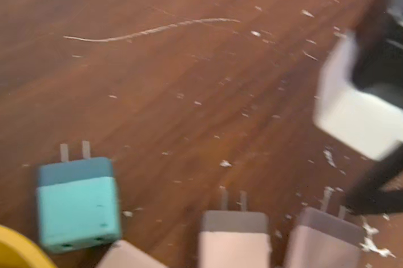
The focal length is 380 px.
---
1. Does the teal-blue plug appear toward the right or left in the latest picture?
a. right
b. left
b
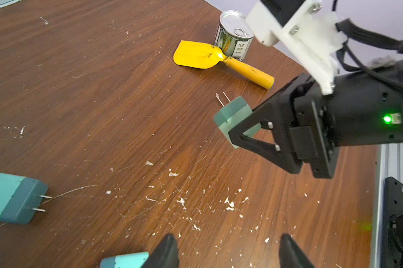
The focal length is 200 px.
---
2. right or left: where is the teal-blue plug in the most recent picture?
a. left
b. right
a
